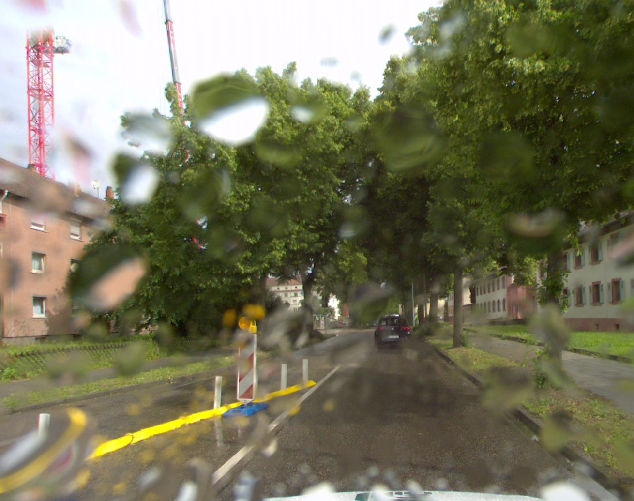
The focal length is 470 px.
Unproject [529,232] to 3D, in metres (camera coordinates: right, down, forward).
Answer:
(3.86, -0.33, 8.12)

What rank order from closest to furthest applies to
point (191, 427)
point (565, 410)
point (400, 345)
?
point (565, 410) → point (191, 427) → point (400, 345)

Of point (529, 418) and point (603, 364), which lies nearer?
point (529, 418)

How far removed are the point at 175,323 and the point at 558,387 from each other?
25607mm

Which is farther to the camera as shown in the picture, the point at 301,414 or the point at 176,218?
the point at 176,218

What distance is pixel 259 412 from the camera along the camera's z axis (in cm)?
753

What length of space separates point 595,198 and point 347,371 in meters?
7.40

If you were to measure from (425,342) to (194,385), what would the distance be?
60.4 feet

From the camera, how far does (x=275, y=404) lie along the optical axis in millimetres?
7587

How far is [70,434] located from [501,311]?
65169mm

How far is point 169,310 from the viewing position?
1159 inches

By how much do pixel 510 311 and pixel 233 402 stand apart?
56.0 meters

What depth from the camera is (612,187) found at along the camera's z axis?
6.84 m

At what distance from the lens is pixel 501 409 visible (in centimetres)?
673

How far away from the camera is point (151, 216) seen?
805 inches

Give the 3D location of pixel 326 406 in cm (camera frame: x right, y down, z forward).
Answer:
(19, 257, 763)

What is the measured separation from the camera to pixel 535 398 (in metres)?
6.85

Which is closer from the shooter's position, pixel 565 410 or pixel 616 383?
pixel 565 410

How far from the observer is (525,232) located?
26.8 ft

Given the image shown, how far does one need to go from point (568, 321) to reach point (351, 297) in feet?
121

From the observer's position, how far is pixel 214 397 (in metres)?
7.53

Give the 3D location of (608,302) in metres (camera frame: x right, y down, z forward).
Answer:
(20.34, 3.43, 29.84)

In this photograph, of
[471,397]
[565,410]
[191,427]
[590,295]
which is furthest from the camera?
[590,295]
